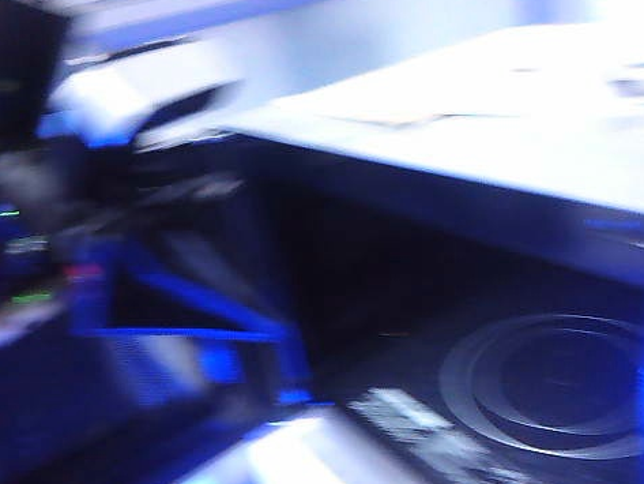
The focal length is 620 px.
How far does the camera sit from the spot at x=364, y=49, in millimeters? 666 mm
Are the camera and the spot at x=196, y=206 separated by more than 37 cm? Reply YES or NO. NO
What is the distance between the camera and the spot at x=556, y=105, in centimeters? 28.9 cm
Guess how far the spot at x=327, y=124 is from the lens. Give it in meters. 0.344 m
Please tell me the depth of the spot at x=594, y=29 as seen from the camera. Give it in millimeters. 442 mm
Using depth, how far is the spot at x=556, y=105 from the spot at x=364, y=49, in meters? 0.407 m
